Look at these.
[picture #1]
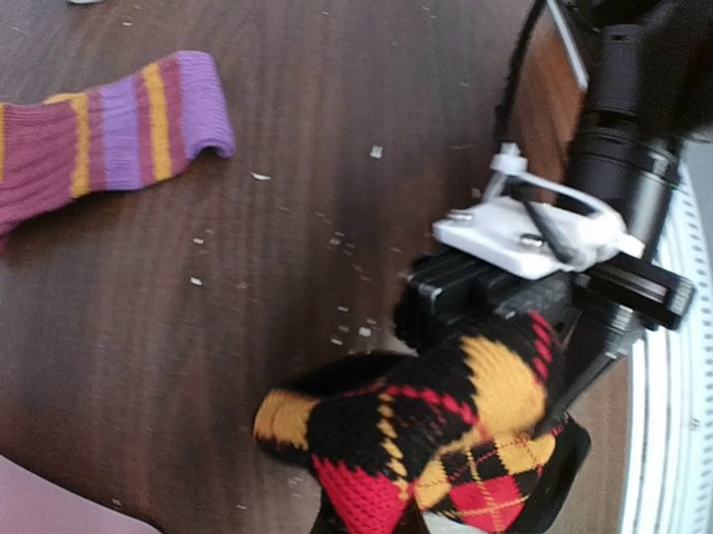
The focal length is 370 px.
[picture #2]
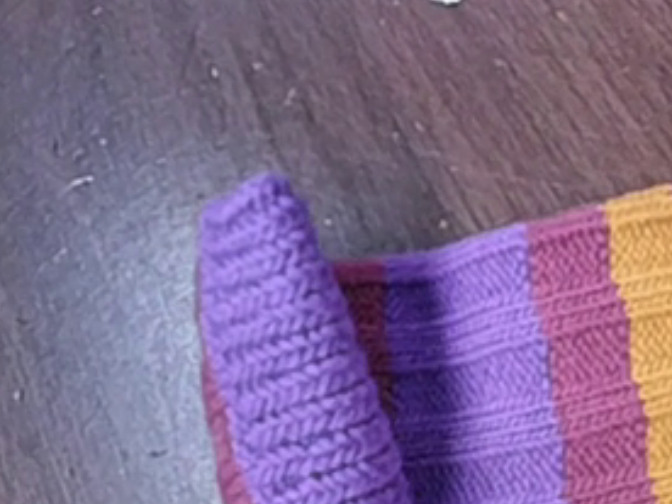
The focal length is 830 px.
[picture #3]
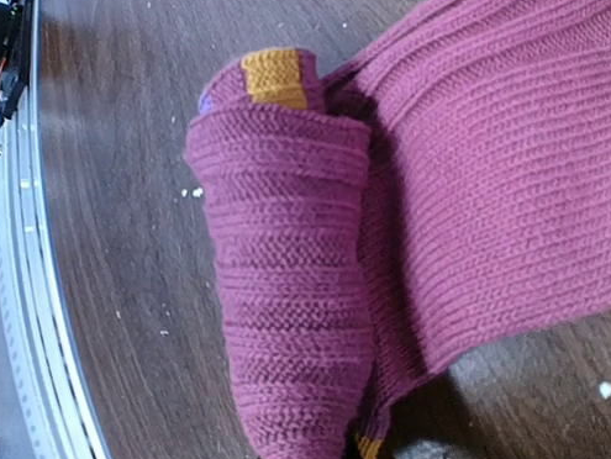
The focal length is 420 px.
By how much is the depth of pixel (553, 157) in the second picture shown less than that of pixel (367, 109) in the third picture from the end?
4.2 in

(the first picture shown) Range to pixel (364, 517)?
About 2.4 in

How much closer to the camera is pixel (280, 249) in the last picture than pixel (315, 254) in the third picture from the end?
4.7 in

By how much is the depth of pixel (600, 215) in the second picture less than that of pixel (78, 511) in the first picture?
1.2 in

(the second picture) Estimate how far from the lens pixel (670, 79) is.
About 4.3 in

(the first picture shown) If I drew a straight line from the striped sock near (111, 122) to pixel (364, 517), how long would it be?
About 8.9 in

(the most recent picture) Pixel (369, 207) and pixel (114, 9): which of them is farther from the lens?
Pixel (114, 9)

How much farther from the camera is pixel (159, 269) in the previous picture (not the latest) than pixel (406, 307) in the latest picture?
1.9 in

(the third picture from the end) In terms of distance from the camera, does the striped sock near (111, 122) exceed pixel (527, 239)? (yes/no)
Yes

